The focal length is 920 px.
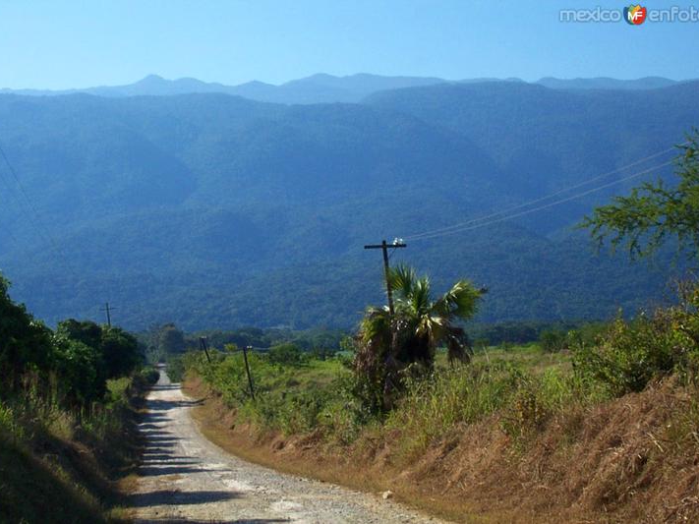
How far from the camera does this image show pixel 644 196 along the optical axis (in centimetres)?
1794

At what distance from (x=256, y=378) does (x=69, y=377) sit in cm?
2696

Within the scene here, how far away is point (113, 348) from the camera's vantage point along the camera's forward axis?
2572 inches

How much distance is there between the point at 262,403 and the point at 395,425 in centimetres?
1707

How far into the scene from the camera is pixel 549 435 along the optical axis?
45.3 ft

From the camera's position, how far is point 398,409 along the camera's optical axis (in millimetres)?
21040

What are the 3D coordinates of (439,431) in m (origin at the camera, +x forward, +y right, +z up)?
(17.63, 1.73, -3.24)

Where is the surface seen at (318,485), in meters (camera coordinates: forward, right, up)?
(19.13, -0.66, -4.65)

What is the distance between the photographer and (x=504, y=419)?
15.3 meters

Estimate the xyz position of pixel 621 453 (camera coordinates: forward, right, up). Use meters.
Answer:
(11.74, 3.46, -2.44)

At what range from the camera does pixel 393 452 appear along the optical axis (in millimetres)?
19255

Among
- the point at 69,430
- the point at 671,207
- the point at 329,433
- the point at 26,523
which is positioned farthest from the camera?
the point at 329,433

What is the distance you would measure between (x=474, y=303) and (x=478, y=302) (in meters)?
0.36

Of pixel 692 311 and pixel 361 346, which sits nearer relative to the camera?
pixel 692 311

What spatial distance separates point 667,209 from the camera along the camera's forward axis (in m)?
16.7

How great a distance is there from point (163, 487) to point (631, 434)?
11552 millimetres

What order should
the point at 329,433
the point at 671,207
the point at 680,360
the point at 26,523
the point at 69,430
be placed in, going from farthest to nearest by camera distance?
the point at 329,433 → the point at 69,430 → the point at 671,207 → the point at 680,360 → the point at 26,523

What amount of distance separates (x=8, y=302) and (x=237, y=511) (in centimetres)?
900

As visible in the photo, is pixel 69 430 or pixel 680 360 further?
pixel 69 430

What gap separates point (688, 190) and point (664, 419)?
6.18m

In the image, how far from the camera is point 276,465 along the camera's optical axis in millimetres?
25997

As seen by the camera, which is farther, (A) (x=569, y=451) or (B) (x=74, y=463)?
(B) (x=74, y=463)

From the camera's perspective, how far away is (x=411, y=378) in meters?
21.2
